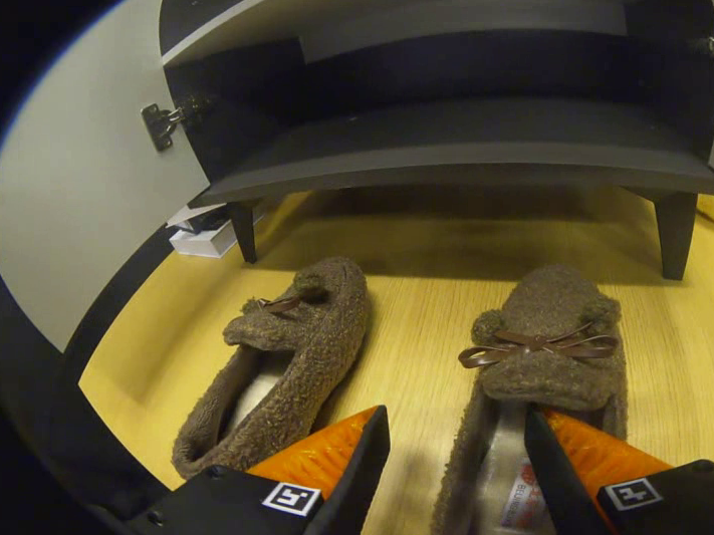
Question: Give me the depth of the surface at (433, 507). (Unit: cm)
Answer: 13.9

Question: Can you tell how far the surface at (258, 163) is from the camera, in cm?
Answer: 34.1

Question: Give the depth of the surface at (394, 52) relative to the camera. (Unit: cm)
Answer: 36.8

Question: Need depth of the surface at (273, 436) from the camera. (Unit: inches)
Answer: 5.8

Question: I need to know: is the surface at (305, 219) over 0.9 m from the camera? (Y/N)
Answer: N

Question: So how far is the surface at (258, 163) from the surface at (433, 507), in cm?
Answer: 38.9

